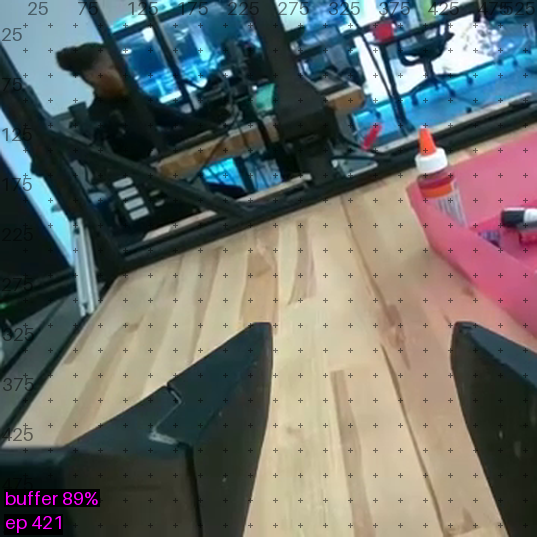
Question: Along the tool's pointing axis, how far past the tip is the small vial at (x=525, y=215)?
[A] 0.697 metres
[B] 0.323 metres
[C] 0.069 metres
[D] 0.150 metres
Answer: [B]

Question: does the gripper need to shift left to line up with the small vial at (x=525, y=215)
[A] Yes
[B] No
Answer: [B]

